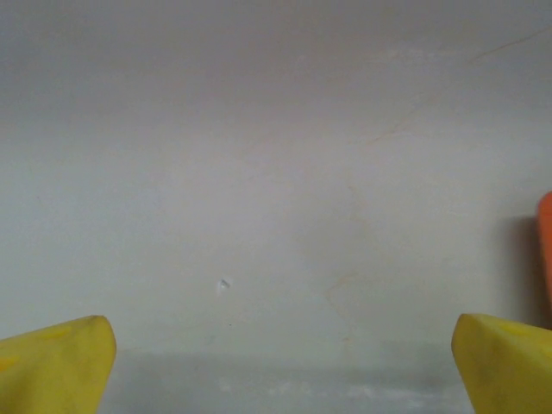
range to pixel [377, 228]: 0.123 m
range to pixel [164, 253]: 0.134 m
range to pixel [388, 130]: 0.125 m
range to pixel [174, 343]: 0.132 m
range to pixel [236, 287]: 0.130 m
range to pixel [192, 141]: 0.135 m
